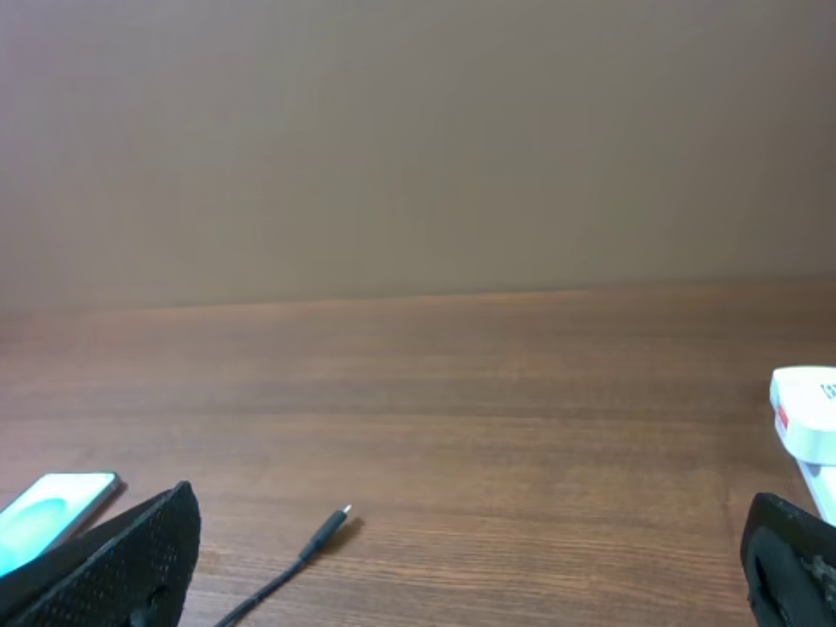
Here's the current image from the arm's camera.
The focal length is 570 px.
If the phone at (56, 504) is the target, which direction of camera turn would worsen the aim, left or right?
right
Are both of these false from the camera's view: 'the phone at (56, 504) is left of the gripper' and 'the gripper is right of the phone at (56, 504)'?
no
